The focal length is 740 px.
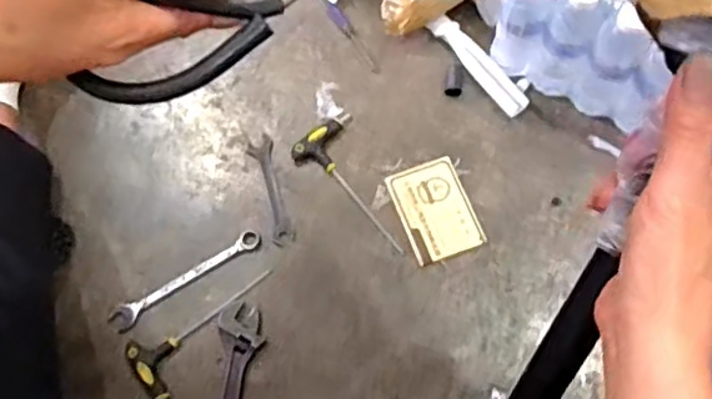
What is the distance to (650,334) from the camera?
333 mm

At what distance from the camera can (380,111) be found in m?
1.04

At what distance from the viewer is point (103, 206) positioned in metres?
1.00

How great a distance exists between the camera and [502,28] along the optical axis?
3.115 ft

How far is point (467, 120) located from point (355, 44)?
0.20 meters

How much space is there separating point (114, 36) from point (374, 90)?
2.521ft

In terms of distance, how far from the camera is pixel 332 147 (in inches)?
40.13

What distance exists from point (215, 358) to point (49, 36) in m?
0.68

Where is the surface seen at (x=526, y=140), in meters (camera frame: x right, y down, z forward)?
(0.233, -0.081, 1.016)

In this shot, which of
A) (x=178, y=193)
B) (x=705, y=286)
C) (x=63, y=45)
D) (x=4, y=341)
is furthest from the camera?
(x=178, y=193)

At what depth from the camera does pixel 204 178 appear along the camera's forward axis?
3.313 ft

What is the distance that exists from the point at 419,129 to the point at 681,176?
0.72 m

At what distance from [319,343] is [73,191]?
398mm

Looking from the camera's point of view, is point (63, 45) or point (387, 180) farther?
point (387, 180)

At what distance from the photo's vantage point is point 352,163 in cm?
101.1

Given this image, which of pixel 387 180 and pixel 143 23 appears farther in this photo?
pixel 387 180

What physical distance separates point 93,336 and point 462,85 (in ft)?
1.97

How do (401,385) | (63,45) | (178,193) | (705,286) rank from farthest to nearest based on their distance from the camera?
(178,193)
(401,385)
(705,286)
(63,45)

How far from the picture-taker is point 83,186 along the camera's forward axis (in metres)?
1.01

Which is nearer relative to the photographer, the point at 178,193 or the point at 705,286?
the point at 705,286

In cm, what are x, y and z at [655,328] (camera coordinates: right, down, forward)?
(13.3, 5.8, 33.1)

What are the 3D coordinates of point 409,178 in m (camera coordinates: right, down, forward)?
(0.071, -0.028, 0.999)

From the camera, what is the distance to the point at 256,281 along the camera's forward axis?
0.96 m
